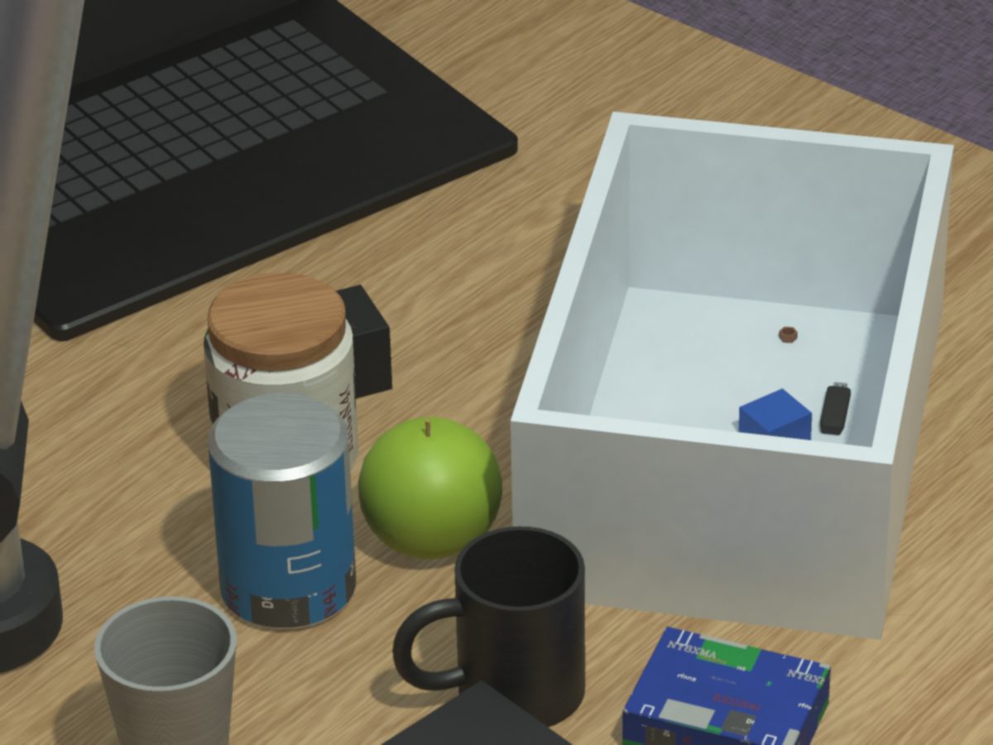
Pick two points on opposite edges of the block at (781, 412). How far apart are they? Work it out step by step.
Physical size ≈ 4.2 cm
Endpoints: (739, 408), (812, 416)
Size in the image = √((812 - 739)² + (416 - 408)²) = 73 px
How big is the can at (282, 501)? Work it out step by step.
Physical size ≈ 12.7 cm
Endpoints: (274, 393), (293, 628)
Size in the image = √((293 - 274)² + (628 - 393)²) = 236 px
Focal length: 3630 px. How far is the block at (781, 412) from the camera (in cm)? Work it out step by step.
Depth = focal length × physical size / size in the image = 3630 × 4.2 / 73 = 208.8 cm
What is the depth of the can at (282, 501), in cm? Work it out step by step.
Depth = focal length × physical size / size in the image = 3630 × 12.7 / 236 = 195.3 cm
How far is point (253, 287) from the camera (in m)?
2.020
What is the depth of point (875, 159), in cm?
209.7
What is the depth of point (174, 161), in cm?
228.9
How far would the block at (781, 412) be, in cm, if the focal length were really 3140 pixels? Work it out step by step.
Depth = focal length × physical size / size in the image = 3140 × 4.2 / 73 = 180.7 cm
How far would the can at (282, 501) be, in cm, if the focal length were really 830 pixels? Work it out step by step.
Depth = focal length × physical size / size in the image = 830 × 12.7 / 236 = 44.7 cm
